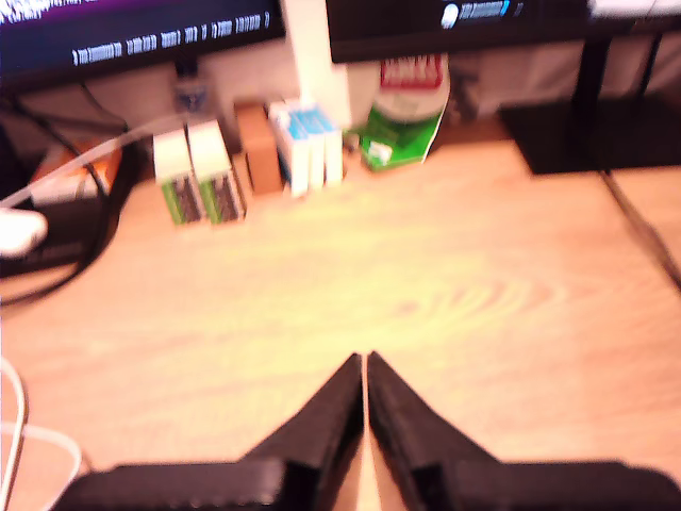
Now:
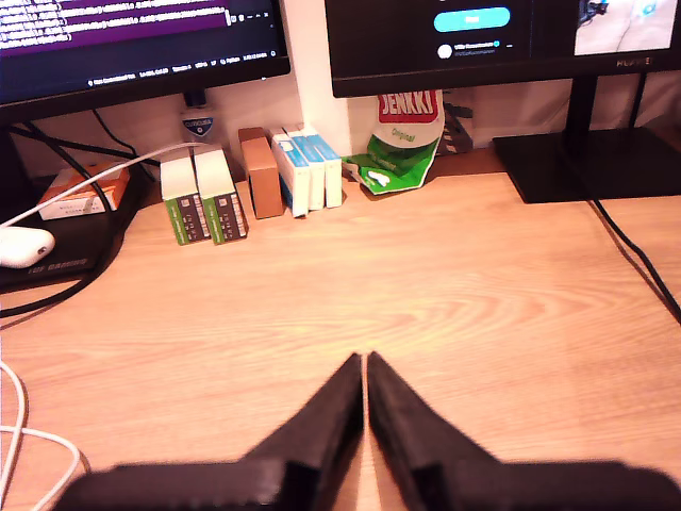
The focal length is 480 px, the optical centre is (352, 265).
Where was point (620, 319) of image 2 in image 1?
[631, 305]
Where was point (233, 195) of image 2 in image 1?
[230, 171]
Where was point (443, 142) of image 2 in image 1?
[447, 108]
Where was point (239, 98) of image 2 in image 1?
[233, 65]
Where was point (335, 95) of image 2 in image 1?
[334, 60]
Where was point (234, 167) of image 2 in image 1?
[230, 139]
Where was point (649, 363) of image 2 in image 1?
[660, 352]
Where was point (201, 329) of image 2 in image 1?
[201, 318]
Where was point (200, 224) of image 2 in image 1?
[196, 203]
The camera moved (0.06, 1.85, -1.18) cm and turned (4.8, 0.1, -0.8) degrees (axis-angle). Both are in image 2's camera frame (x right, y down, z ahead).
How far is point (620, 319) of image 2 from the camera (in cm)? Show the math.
In image 1: (631, 305)
Lens distortion: small
Without the rotation = (631, 305) rotated by (-4.8, -0.1, 0.8) degrees = (632, 350)
Parallax in y = 350 - 319 = 31 px
Pixels from centre = 350 - 265 = 85 px
Depth = (focal length × move down - pixels from centre × move ahead) / parallax = (480 × 1.85 - 85 × (-1.18)) / 31 = (888 - (-100.3)) / 31 = 988.3 / 31 = 31.9 cm
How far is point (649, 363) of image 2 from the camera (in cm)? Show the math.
In image 1: (660, 352)
Lens distortion: small
Without the rotation = (660, 352) rotated by (-4.8, -0.1, 0.8) degrees = (663, 399)
Parallax in y = 399 - 363 = 36 px
Pixels from centre = 399 - 265 = 134 px
Depth = (focal length × move down - pixels from centre × move ahead) / parallax = (480 × 1.85 - 134 × (-1.18)) / 36 = (888 - (-158.12)) / 36 = 1046.12 / 36 = 29.1 cm
